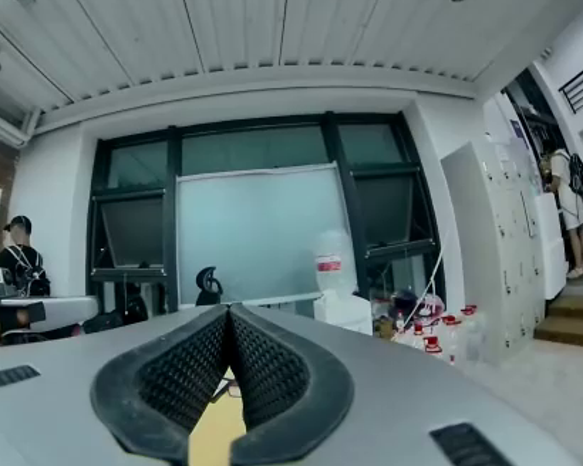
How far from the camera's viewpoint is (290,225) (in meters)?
1.97

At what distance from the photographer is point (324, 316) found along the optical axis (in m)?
1.34

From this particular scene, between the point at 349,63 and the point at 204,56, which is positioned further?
the point at 349,63

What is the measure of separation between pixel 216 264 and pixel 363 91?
85.15 inches

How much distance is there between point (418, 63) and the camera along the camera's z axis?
1790 millimetres

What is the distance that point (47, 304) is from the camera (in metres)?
0.12

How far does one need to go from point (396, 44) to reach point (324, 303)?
2.27 m

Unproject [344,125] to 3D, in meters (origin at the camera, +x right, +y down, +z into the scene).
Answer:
(0.638, -1.168, 2.259)

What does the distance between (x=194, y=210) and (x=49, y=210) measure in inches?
57.40

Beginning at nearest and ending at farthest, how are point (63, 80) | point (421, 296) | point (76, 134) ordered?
1. point (63, 80)
2. point (76, 134)
3. point (421, 296)

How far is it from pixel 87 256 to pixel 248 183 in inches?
67.67

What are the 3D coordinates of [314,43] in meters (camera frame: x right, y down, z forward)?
(0.286, -1.568, 1.436)

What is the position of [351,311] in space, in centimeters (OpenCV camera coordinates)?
(37.8, 48.5, 134.7)

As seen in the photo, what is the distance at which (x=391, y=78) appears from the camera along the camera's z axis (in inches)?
74.39

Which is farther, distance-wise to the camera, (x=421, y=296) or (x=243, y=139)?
(x=421, y=296)

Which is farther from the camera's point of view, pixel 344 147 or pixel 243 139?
pixel 344 147

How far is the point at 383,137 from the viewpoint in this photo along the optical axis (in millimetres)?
2350

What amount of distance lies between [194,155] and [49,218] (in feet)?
5.22

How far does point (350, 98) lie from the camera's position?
190.0 cm

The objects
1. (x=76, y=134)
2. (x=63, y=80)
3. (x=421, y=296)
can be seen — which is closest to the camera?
(x=63, y=80)

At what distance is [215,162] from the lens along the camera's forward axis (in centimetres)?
196.7

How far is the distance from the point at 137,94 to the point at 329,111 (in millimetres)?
1941

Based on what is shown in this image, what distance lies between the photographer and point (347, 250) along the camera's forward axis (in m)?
1.44
